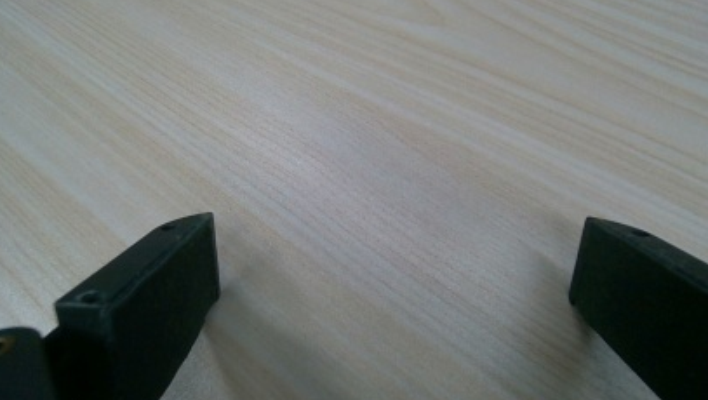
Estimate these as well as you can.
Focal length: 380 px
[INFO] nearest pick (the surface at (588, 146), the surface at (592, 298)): the surface at (592, 298)
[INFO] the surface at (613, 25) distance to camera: 146 millimetres
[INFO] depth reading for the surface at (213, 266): 85 millimetres
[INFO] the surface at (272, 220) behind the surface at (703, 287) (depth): 52 millimetres
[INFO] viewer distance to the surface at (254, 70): 137 millimetres
